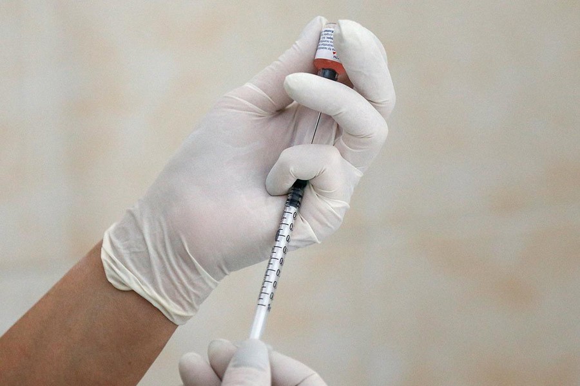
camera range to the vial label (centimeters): 46
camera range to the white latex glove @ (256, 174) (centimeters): 49
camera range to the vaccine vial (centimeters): 46
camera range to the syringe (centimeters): 48
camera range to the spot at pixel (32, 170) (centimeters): 62
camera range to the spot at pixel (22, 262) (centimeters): 62
